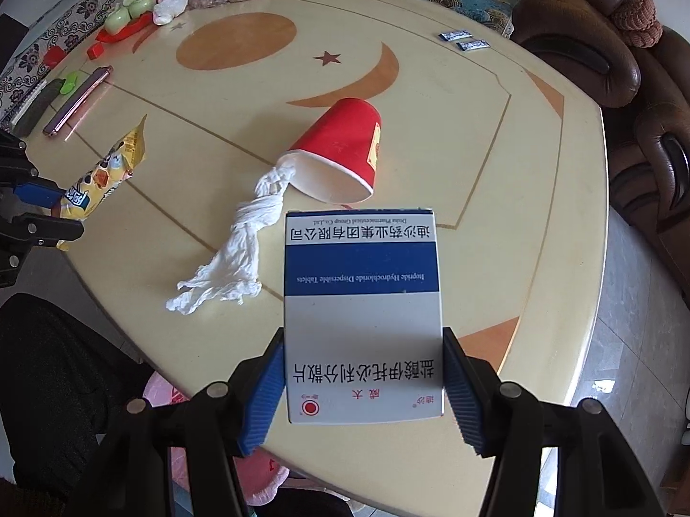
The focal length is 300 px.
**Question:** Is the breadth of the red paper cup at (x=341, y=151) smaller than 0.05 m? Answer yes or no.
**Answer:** no

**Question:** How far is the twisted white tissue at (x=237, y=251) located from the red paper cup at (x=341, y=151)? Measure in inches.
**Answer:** 4.5

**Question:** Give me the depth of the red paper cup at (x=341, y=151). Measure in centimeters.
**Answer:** 21.4

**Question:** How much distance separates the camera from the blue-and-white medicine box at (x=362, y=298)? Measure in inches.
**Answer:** 4.2

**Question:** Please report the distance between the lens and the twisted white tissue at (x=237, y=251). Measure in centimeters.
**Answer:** 22.2

